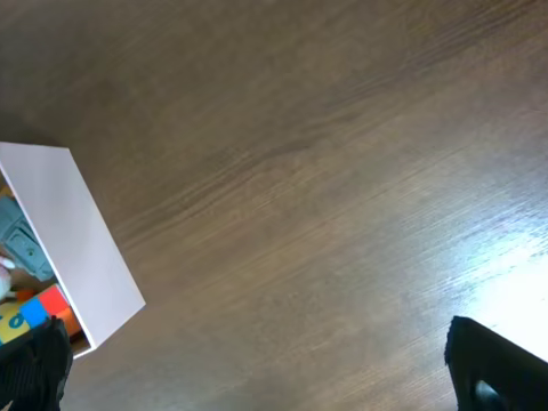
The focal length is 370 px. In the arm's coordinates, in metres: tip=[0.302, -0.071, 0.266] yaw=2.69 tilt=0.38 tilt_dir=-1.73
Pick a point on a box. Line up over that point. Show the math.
Box: pixel (35, 169)
Going straight down, the gripper lands at: (282, 220)
Error right in the picture ≈ -0.215 m
Error up in the picture ≈ 0.049 m
Picture right, in the arm's axes = (cos(yaw), sin(yaw)) = (cos(2.69), sin(2.69)) = (-0.900, 0.436)
Picture up, in the arm's axes = (-sin(yaw), cos(yaw)) = (-0.436, -0.900)
Move = error right · picture right + error up · picture up = -0.215 · (-0.900, 0.436) + 0.049 · (-0.436, -0.900) = (0.172, -0.138) m
New position = tip + move = (0.302, -0.071) + (0.172, -0.138) = (0.474, -0.209) m
Distance to move = √(0.172² + (-0.138)²) = 0.221 m
Lined up already (within 0.02 m)? 0.221 ≥ 0.02, so no
